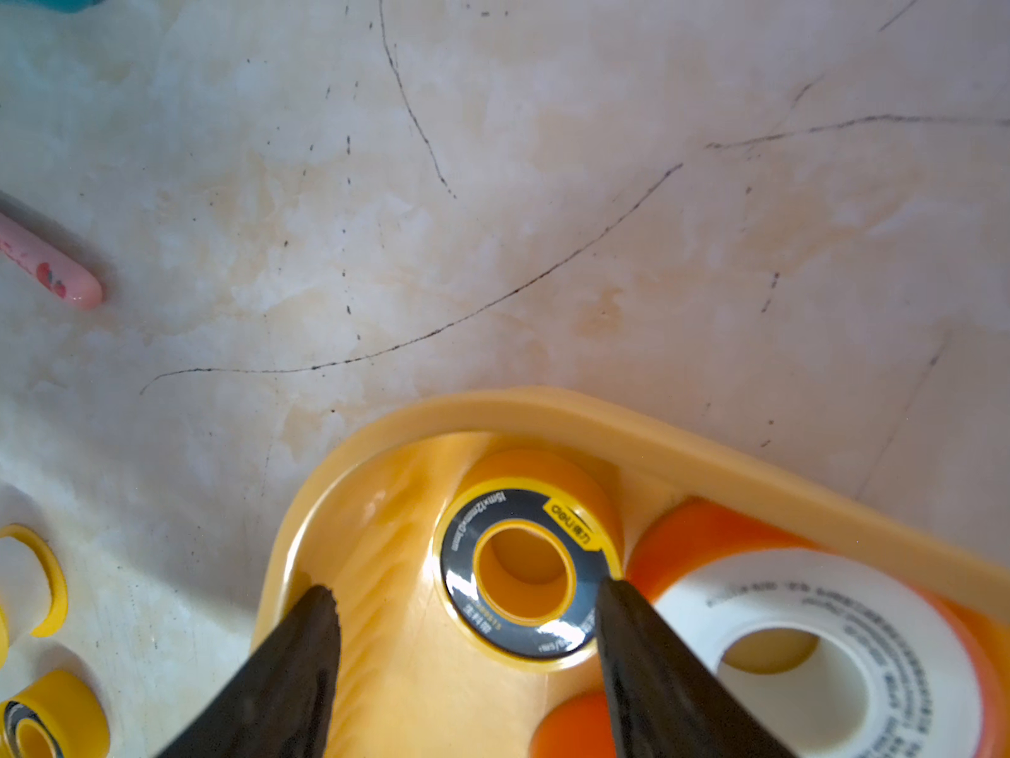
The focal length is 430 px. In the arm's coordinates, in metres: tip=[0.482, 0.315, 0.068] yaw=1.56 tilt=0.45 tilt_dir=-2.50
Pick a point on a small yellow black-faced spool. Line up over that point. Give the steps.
Small yellow black-faced spool: pixel (50, 722)
Where the gripper would land: (502, 544)
Gap right in the image ≈ -0.217 m
Gap up in the image ≈ -0.119 m
Image right, in the arm's axes = (cos(yaw), sin(yaw)) = (cos(1.56), sin(1.56)) = (0.011, 1.000)
Image up, in the arm's axes = (-sin(yaw), cos(yaw)) = (-1.000, 0.011)
Move = gap right × image right + gap up × image up = -0.217 × (0.011, 1.000) + (-0.119) × (-1.000, 0.011) = (0.117, -0.218) m
New position = tip + move = (0.482, 0.315) + (0.117, -0.218) = (0.599, 0.097) m
Length of the move = √(0.117² + (-0.218)²) = 0.247 m
Lined up already (within 0.02 m)? 0.247 ≥ 0.02, so no
